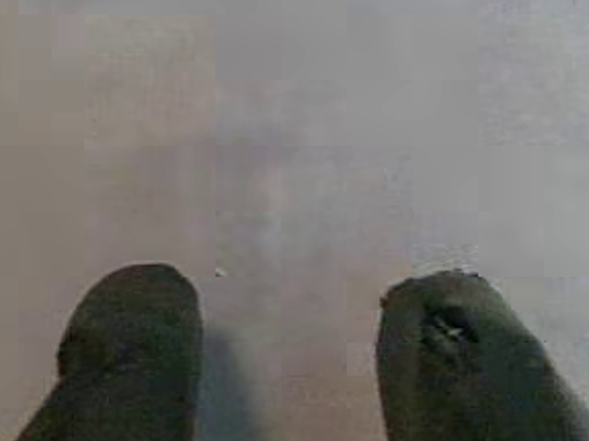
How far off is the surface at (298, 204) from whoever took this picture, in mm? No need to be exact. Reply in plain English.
Its depth is about 138 millimeters.

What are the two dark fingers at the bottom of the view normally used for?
Gripping and holding things

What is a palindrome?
A palindrome is a word or phrase that reads the same forwards and backwards, such as "level".

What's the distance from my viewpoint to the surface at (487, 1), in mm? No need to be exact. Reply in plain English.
Estimated at 170 millimeters.

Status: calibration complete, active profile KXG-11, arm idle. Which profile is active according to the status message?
KXG-11

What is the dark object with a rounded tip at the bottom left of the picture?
A gripper finger

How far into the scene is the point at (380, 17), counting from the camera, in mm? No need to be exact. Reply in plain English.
166 millimeters.

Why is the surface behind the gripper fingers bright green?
The surface isn't bright green; it is a dull, pale greyish colour.

